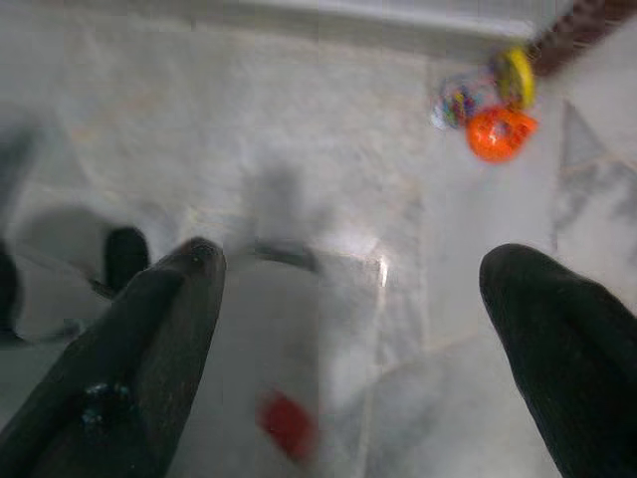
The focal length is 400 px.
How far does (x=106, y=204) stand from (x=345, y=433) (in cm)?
52.1

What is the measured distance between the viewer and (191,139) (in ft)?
2.100

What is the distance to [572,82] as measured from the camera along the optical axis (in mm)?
617

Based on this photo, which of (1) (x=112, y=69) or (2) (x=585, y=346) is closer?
(2) (x=585, y=346)

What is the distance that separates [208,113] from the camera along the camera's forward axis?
0.640 meters

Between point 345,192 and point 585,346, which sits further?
point 345,192

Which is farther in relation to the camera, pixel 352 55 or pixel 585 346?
pixel 352 55

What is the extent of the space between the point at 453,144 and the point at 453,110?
0.170 ft

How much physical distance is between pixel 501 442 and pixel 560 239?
324 mm

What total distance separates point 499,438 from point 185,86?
734 millimetres

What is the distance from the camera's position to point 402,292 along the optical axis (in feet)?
2.049

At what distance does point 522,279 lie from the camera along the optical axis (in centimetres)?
8.4

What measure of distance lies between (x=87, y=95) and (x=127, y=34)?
0.118 meters

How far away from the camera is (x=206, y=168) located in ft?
2.095

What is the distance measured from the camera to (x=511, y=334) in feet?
0.285

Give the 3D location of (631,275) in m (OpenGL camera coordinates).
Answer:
(0.479, -0.063, -0.615)

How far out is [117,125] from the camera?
64.5 cm

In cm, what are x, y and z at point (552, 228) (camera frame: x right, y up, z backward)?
(36.1, 0.8, -61.9)

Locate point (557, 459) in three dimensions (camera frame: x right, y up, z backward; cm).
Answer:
(4.3, -4.1, -7.2)

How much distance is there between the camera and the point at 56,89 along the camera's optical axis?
650 millimetres

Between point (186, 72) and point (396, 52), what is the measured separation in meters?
0.334
